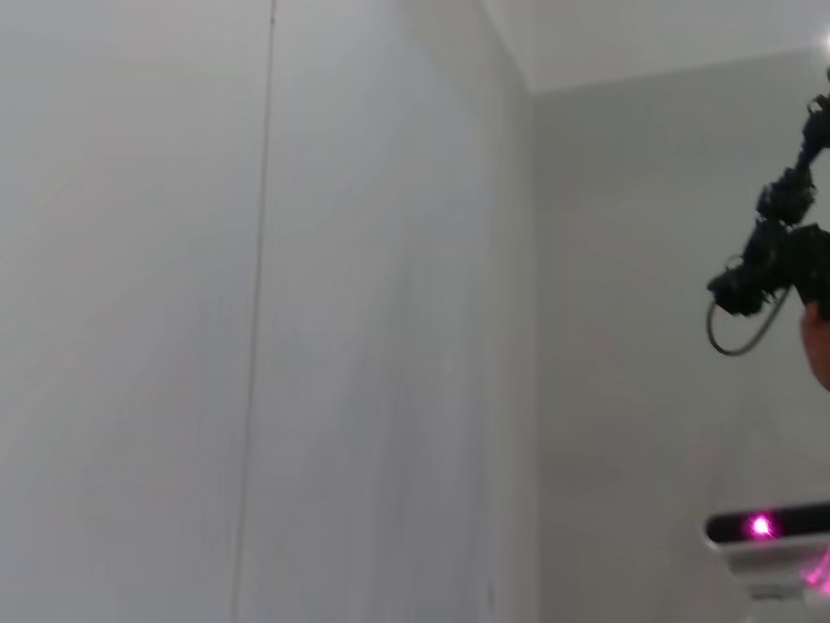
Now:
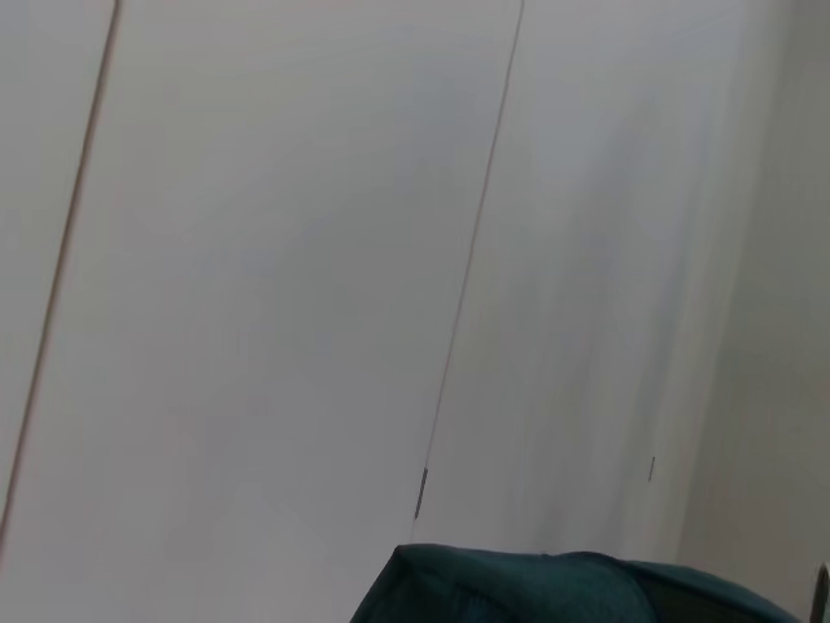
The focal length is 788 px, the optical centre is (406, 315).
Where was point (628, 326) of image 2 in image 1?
[433, 462]
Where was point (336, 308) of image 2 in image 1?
[97, 520]
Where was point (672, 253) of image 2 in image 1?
[463, 385]
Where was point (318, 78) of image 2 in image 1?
[42, 302]
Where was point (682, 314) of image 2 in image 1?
[488, 439]
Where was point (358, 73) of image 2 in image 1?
[88, 289]
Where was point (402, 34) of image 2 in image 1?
[132, 245]
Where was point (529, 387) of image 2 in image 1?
[338, 547]
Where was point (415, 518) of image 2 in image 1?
out of view
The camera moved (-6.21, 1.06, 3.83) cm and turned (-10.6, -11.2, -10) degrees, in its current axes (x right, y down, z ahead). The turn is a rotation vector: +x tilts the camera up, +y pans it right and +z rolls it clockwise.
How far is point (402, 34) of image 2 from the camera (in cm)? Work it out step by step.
Match in image 1: (132, 245)
Lens distortion: small
Without the rotation = (132, 245) rotated by (10.6, 11.2, 10) degrees = (317, 67)
Parallax in x = 317 - 402 = -85 px
Pixels from centre = 317 - 406 = -89 px
Depth = (focal length * move right - pixels from centre * move ahead) / parallax = (788 * (-6.21) - (-89) * 3.83) / (-85) = (-4893.48 - (-340.87)) / (-85) = -4552.61 / (-85) = 53.6 cm
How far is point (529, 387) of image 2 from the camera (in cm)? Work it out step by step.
Match in image 1: (338, 547)
Lens distortion: small
Without the rotation = (338, 547) rotated by (10.6, 11.2, 10) degrees = (466, 394)
Parallax in x = 466 - 529 = -63 px
Pixels from centre = 466 - 406 = 60 px
Depth = (focal length * move right - pixels from centre * move ahead) / parallax = (788 * (-6.21) - 60 * 3.83) / (-63) = (-4893.48 - 229.8) / (-63) = -5123.28 / (-63) = 81.3 cm
